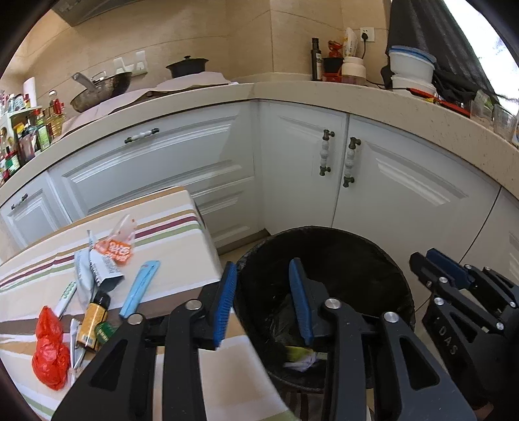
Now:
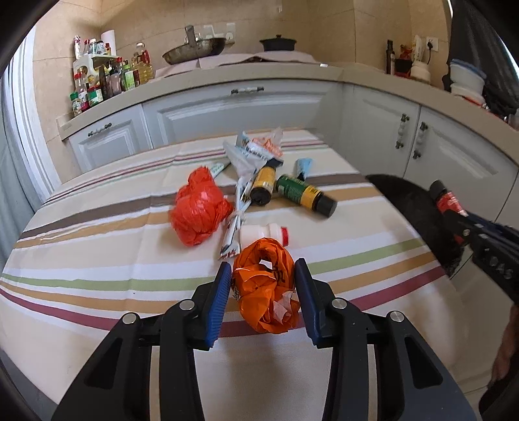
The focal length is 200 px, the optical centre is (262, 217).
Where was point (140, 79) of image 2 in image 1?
[54, 133]
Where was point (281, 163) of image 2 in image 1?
[121, 278]
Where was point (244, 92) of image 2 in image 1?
[138, 139]
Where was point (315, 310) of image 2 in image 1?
on the gripper
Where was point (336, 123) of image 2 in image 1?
[254, 149]
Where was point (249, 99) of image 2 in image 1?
[147, 145]
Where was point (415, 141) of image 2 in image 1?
[345, 163]
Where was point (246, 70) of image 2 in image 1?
[138, 112]
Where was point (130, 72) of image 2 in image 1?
[43, 127]
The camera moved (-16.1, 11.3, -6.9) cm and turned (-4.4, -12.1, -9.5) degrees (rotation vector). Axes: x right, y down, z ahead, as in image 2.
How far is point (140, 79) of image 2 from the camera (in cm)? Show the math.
In image 1: (54, 133)
Lens distortion: too large to triangulate
Depth by eye ≈ 66.4 cm
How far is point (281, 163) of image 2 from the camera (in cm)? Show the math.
In image 1: (121, 278)
Lens distortion: too large to triangulate
Depth by eye ≈ 28.9 cm
